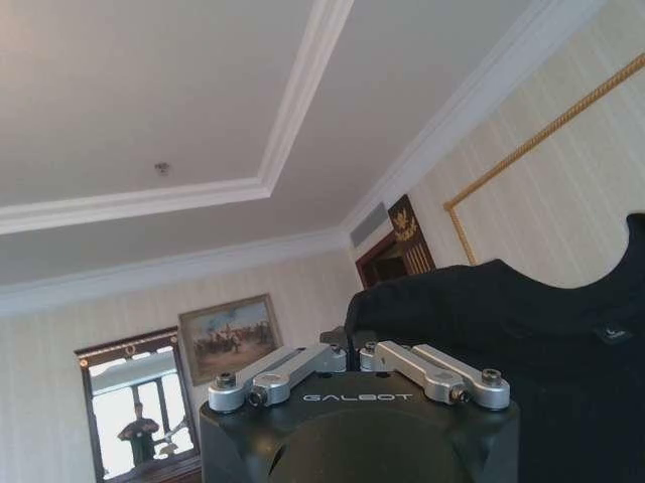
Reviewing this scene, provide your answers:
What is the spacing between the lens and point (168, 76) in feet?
5.529

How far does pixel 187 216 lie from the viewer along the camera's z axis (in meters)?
2.733

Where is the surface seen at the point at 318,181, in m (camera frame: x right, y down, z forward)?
(-0.040, -0.466, 2.864)

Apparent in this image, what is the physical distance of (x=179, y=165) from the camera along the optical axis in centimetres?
235.2

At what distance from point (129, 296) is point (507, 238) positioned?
2820 millimetres

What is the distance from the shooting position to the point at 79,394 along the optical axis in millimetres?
2854

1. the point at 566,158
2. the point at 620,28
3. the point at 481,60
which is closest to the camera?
the point at 620,28

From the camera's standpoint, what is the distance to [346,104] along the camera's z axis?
2072mm

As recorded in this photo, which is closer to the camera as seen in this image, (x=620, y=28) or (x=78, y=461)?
(x=620, y=28)

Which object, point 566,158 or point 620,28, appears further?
point 566,158

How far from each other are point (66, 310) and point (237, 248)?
4.630 ft

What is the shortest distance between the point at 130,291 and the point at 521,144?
9.795ft

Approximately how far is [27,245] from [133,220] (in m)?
0.627

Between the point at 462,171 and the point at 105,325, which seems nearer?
the point at 462,171

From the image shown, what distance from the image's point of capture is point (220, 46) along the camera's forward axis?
1614 mm

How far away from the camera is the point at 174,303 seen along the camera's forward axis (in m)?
3.293

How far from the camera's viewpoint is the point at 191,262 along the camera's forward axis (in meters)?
3.448

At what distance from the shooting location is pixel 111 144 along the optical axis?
1985 mm

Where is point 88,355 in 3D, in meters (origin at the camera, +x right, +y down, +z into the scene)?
(-1.758, 0.818, 2.924)

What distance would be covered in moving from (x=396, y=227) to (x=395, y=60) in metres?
1.489

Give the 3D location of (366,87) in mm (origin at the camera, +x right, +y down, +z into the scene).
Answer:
(210, -800, 1985)

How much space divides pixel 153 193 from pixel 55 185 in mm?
530

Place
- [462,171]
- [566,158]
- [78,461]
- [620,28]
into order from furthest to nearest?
[78,461] → [462,171] → [566,158] → [620,28]
